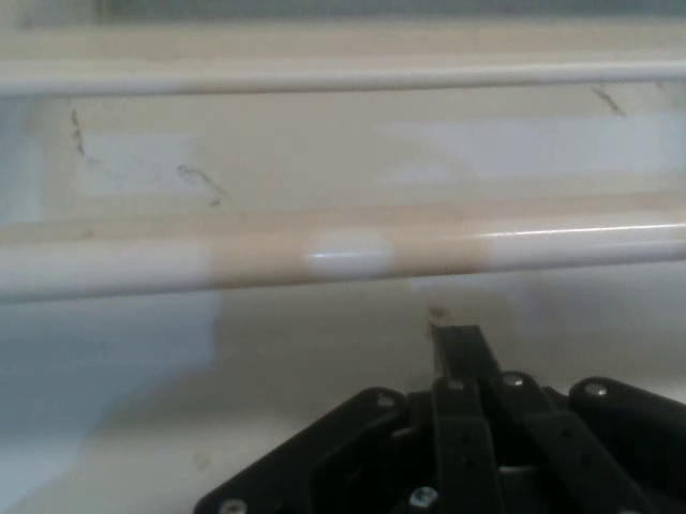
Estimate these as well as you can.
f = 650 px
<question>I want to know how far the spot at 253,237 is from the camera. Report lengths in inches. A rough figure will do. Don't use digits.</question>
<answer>Six inches</answer>
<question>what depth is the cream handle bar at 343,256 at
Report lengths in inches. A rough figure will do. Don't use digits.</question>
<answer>Six inches</answer>
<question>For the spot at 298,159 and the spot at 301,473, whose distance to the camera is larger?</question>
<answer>The spot at 298,159</answer>
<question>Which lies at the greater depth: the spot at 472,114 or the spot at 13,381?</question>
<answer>The spot at 472,114</answer>
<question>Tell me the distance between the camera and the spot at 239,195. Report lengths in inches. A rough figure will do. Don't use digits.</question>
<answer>Twelve inches</answer>
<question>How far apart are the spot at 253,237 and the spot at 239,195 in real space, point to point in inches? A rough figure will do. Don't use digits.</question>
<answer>Six inches</answer>
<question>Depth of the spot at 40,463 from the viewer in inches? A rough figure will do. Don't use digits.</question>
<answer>Ten inches</answer>
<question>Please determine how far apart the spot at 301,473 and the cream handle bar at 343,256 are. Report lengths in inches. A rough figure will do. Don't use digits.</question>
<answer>Two inches</answer>
